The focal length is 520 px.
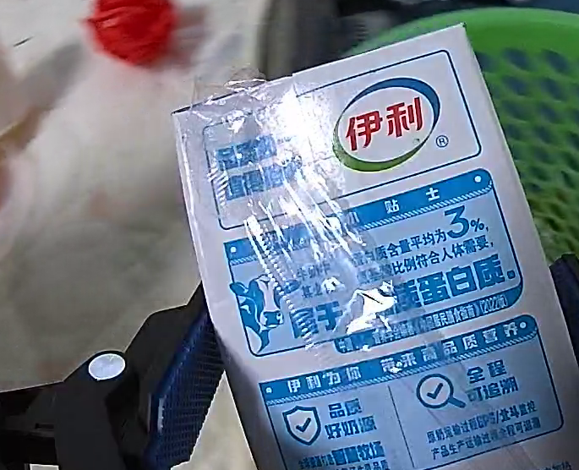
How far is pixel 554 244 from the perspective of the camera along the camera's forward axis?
1.267 feet

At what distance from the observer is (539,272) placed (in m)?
0.08

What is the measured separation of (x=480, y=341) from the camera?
87 mm

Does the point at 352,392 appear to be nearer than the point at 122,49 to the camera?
Yes

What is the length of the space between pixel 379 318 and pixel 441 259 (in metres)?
0.01

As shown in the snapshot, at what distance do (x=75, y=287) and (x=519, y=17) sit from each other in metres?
0.28

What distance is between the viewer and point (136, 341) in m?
0.09

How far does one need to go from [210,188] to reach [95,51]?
0.29 metres

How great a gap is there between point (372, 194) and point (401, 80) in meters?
0.02

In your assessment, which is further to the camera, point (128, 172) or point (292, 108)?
point (128, 172)

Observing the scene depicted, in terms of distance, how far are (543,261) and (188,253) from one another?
0.596 ft

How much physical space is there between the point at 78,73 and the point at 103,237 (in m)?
0.14

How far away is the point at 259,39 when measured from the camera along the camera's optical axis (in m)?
0.30

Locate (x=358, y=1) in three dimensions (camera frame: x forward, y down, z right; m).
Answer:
(0.760, -0.367, 0.103)

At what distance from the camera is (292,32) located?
1.057ft

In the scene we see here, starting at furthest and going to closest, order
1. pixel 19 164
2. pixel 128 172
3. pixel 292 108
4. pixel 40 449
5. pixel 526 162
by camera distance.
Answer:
pixel 526 162
pixel 19 164
pixel 128 172
pixel 292 108
pixel 40 449

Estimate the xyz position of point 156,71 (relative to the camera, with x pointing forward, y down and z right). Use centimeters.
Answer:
(31.0, -9.8, -8.6)

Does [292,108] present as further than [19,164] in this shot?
No

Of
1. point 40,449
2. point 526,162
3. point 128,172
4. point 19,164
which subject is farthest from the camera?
point 526,162

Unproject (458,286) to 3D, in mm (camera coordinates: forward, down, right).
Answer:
(89, 10, 29)

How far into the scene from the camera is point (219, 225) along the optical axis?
10.3 cm

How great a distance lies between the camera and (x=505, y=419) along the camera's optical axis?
0.09 meters

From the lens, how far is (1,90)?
29.0 cm
